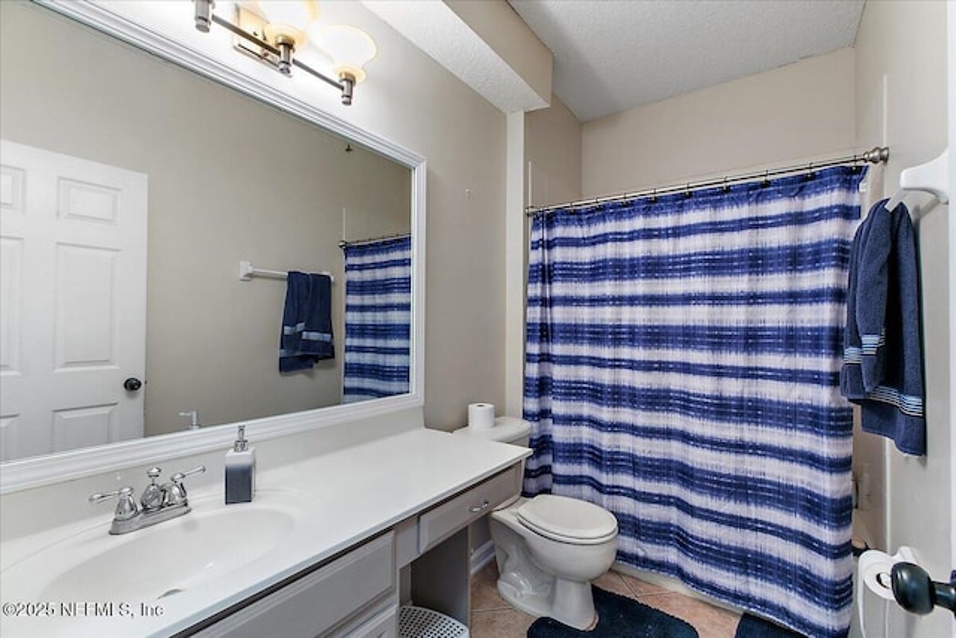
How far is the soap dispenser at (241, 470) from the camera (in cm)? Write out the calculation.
Opposite edges: (240, 425), (240, 503)
True size ~ 19.1 cm
Size in the image = 503 - 425 = 78 px
Focal length ~ 430 px
Distance from the camera = focal length * true size / size in the image = 430 * 19.1 / 78 = 105.3 cm
